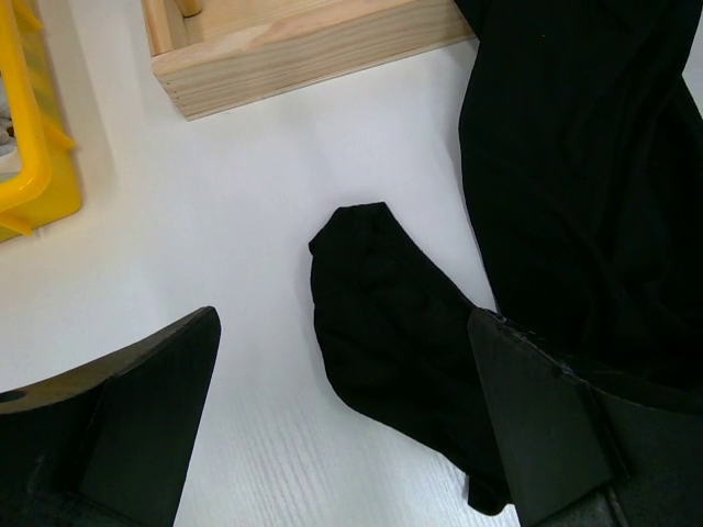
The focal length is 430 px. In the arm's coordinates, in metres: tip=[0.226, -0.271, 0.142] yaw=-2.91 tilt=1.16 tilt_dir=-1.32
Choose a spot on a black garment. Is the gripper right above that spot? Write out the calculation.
Black garment: pixel (391, 317)
Spot straight below the gripper: (360, 355)
Error right in the image ≈ 0.020 m
Error up in the image ≈ 0.024 m
Image right, in the arm's axes = (cos(yaw), sin(yaw)) = (cos(-2.91), sin(-2.91)) = (-0.973, -0.230)
Image up, in the arm's axes = (-sin(yaw), cos(yaw)) = (0.230, -0.973)
Move = error right × image right + error up × image up = 0.020 × (-0.973, -0.230) + 0.024 × (0.230, -0.973) = (-0.014, -0.028) m
Goal = tip + move = (0.226, -0.271) + (-0.014, -0.028) = (0.212, -0.299) m
Distance to move = √((-0.014)² + (-0.028)²) = 0.031 m
Lined up (within 0.02 m)? 0.031 ≥ 0.02, so no
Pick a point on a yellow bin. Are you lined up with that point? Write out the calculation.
Yellow bin: pixel (42, 194)
Spot straight below the gripper: (360, 355)
Error right in the image ≈ -0.211 m
Error up in the image ≈ 0.102 m
Image right, in the arm's axes = (cos(yaw), sin(yaw)) = (cos(-2.91), sin(-2.91)) = (-0.973, -0.230)
Image up, in the arm's axes = (-sin(yaw), cos(yaw)) = (0.230, -0.973)
Move = error right × image right + error up × image up = -0.211 × (-0.973, -0.230) + 0.102 × (0.230, -0.973) = (0.229, -0.051) m
Goal = tip + move = (0.226, -0.271) + (0.229, -0.051) = (0.455, -0.322) m
Distance to move = √(0.229² + (-0.051)²) = 0.235 m
Lined up (within 0.02 m)? 0.235 ≥ 0.02, so no
